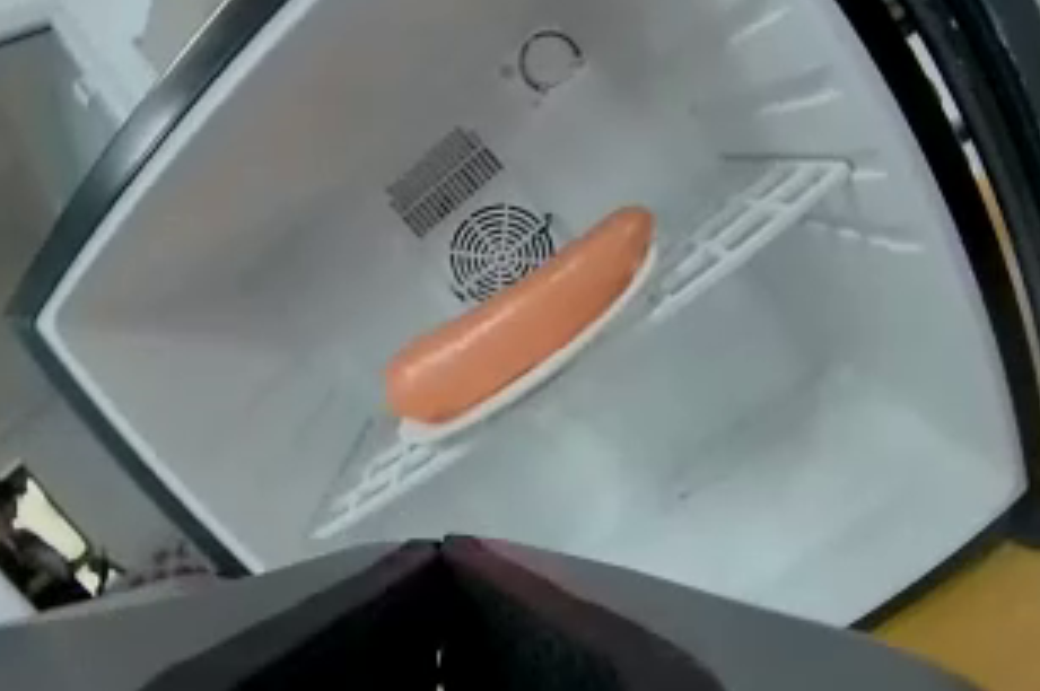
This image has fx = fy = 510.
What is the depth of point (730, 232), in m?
0.24
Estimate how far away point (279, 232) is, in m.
0.41
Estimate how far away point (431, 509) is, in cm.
40.2
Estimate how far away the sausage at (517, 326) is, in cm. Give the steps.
Real size ≈ 16.1 cm
Opposite edges: (391, 408), (653, 239)
Size in the image = √((653 − 391)² + (408 − 239)²) = 312 px
Depth = focal length × real size / size in the image = 510 × 16.1 / 312 = 26.3 cm
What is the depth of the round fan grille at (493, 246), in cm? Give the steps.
Real size ≈ 8.1 cm
Opposite edges: (452, 267), (546, 220)
Size in the image = √((546 − 452)² + (267 − 220)²) = 105 px
Depth = focal length × real size / size in the image = 510 × 8.1 / 105 = 39.3 cm
